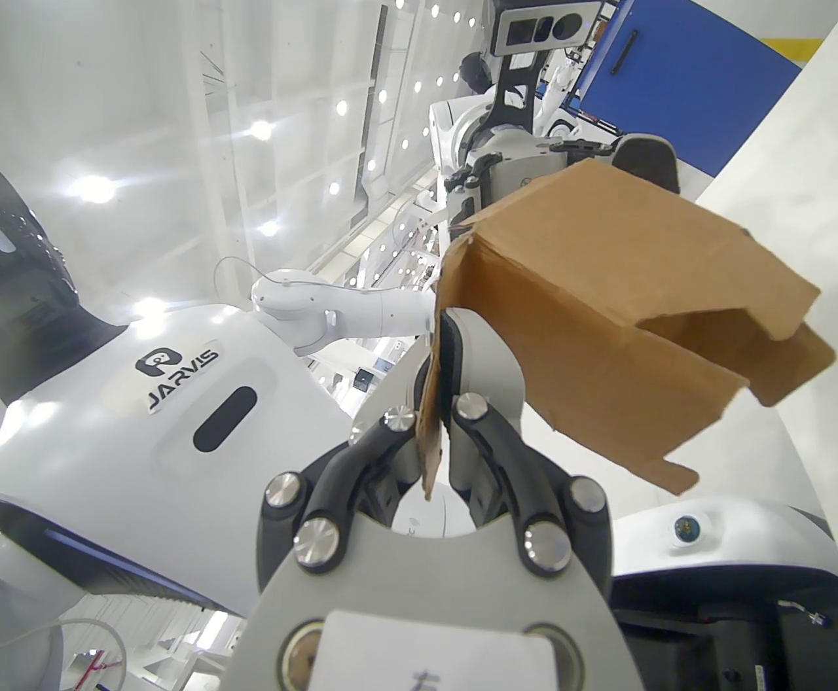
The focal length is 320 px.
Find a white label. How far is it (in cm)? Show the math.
Location: (362, 651)
Endpoints: (317, 651), (552, 651)
Span in pixels = 552 - 317 = 235 px
Real span ≈ 3.6 cm
Depth = focal length * real span / span in pixels = 320 * 3.6 / 235 = 4.9 cm
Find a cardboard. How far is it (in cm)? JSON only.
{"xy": [636, 308], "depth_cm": 10.0}
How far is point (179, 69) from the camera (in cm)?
284.3
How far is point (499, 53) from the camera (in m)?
0.193
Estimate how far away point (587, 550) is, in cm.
6.1
